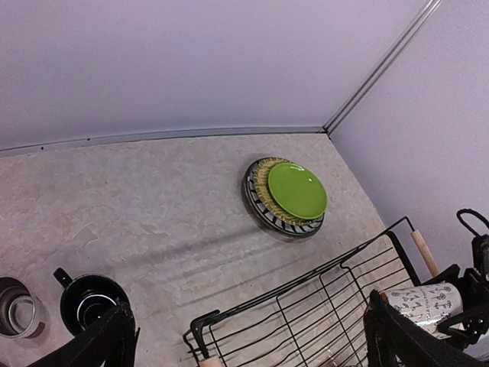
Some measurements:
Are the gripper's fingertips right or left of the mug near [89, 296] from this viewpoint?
right
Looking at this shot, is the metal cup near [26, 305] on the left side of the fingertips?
yes
